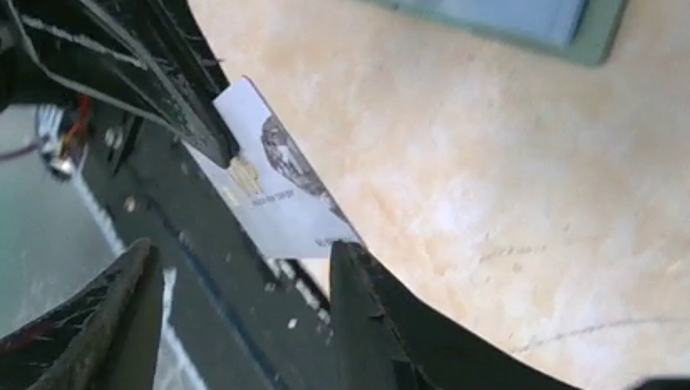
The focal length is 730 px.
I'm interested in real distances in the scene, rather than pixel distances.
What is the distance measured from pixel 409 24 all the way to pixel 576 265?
0.131 m

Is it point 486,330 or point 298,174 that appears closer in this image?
point 298,174

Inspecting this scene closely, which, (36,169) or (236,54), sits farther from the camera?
(36,169)

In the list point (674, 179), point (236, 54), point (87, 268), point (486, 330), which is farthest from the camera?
point (87, 268)

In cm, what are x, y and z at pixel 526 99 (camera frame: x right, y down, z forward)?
(7.4, -4.0, 30.5)

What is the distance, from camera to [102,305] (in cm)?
10.3

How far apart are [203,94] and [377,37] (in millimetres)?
174

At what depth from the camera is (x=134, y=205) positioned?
512mm

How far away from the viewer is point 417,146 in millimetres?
344

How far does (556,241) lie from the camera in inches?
11.93

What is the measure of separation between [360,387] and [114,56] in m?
0.137

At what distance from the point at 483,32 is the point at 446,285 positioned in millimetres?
115

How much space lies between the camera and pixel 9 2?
0.202 metres

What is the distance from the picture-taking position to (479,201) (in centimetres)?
32.5

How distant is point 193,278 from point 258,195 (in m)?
0.279

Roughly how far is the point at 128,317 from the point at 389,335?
0.040 meters

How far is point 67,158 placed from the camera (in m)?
0.580

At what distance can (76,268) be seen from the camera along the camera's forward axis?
582 mm

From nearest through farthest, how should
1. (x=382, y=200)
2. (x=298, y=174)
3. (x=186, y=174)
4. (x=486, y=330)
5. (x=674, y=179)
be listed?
1. (x=298, y=174)
2. (x=674, y=179)
3. (x=486, y=330)
4. (x=382, y=200)
5. (x=186, y=174)

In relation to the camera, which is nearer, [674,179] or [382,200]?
[674,179]

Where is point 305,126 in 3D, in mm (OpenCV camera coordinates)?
(-22, -38, 395)

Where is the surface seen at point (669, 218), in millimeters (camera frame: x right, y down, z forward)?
(115, 8, 272)

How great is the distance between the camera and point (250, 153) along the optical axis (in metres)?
0.199
